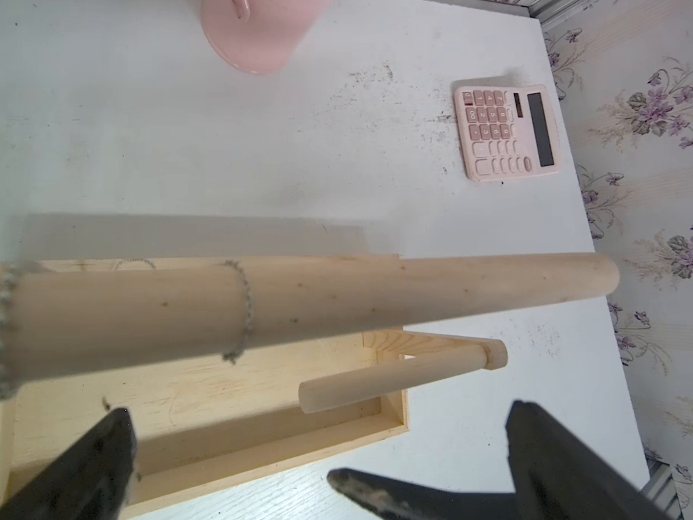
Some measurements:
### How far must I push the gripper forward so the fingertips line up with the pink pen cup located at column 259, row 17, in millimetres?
257 millimetres.

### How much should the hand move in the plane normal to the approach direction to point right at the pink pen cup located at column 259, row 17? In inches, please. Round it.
2 inches to the left and 3 inches up.

